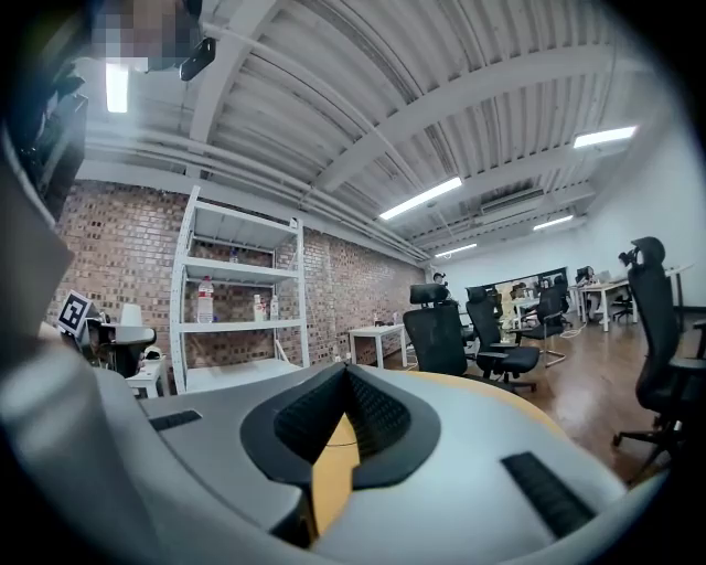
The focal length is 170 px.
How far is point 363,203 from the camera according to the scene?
2689 mm

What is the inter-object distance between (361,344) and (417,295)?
5.384ft

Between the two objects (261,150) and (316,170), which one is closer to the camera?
(261,150)

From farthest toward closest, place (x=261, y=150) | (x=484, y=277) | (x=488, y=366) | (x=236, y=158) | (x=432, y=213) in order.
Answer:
(x=484, y=277)
(x=432, y=213)
(x=261, y=150)
(x=236, y=158)
(x=488, y=366)

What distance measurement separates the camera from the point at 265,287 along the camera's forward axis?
1.686 metres

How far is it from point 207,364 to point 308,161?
7.966 ft

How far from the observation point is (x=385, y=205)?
2.869 metres

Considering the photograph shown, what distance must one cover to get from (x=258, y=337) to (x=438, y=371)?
1.654 m

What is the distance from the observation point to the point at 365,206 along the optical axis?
2.738 meters

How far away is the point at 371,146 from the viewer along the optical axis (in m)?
1.414

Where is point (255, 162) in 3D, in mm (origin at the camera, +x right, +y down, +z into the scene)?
(-944, -1159, 1277)

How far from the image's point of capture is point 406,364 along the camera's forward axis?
8.047ft

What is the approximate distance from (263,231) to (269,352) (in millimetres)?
1217

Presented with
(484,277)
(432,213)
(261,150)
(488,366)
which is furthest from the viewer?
(484,277)

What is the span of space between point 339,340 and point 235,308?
4.634 feet

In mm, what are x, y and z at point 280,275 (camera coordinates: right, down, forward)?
(-573, -54, 1265)

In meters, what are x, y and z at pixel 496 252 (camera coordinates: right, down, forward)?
(3.586, -0.745, 3.349)

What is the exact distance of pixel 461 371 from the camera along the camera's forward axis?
1009 mm

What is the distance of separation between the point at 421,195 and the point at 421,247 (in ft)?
8.772

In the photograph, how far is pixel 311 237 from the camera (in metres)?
2.299

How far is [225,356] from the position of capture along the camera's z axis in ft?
4.110

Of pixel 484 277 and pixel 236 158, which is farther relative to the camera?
pixel 484 277
